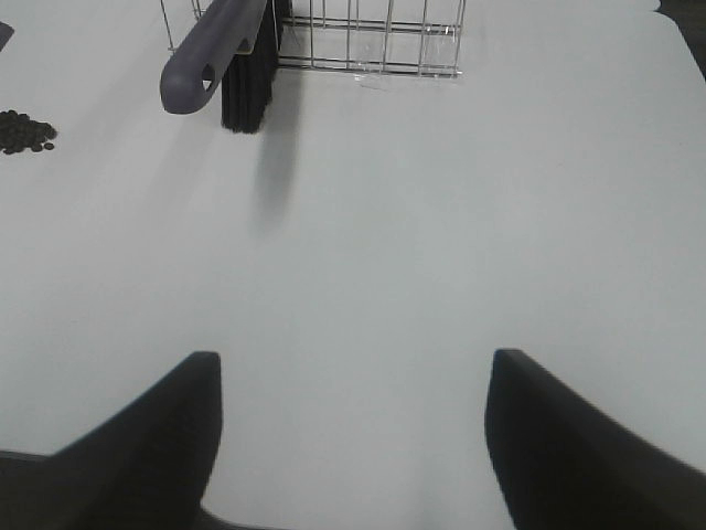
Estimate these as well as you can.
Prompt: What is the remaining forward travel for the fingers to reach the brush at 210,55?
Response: ~27.2 centimeters

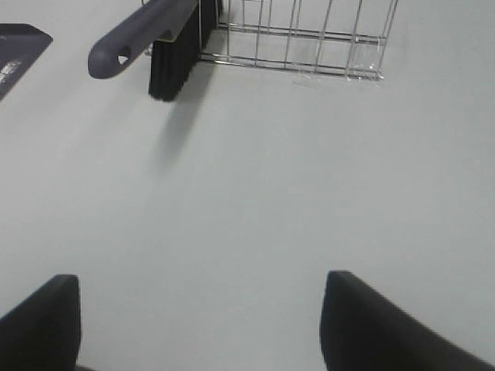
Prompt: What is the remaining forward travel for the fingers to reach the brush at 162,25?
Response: ~33.2 centimeters

